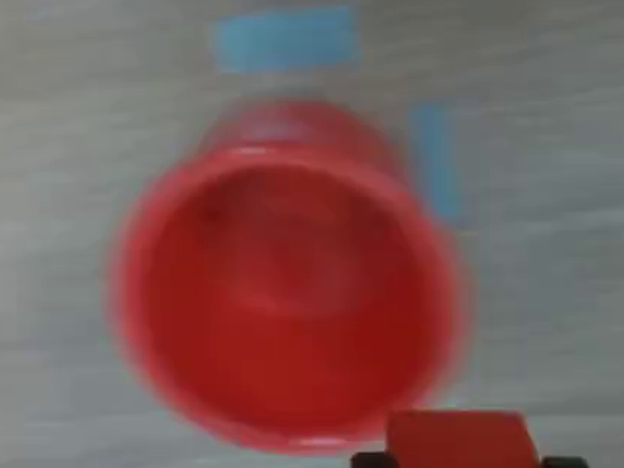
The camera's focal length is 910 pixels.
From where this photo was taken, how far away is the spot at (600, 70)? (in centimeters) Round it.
29

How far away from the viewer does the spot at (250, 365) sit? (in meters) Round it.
0.28

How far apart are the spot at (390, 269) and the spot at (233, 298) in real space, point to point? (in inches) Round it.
2

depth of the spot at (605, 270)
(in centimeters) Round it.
32

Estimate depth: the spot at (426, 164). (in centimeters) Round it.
30

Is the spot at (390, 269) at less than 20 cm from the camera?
No

